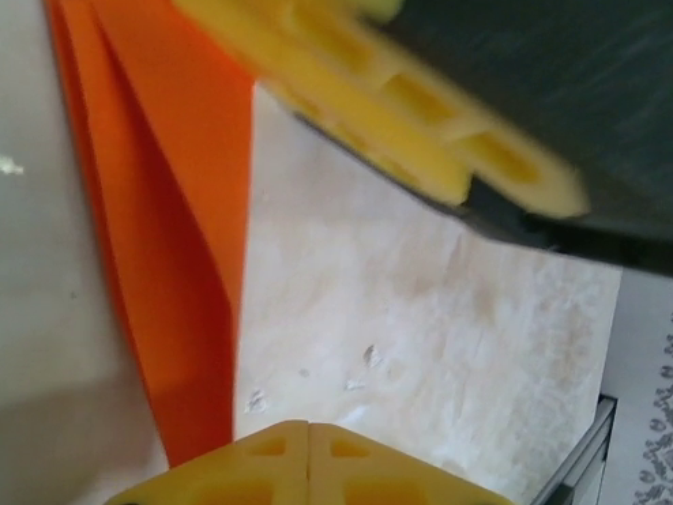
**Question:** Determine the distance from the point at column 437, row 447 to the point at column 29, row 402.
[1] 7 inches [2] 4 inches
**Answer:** [1] 7 inches

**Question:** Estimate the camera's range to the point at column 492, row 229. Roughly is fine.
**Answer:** 4 inches

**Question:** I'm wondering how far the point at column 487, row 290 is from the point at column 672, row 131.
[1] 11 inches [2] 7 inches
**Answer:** [2] 7 inches

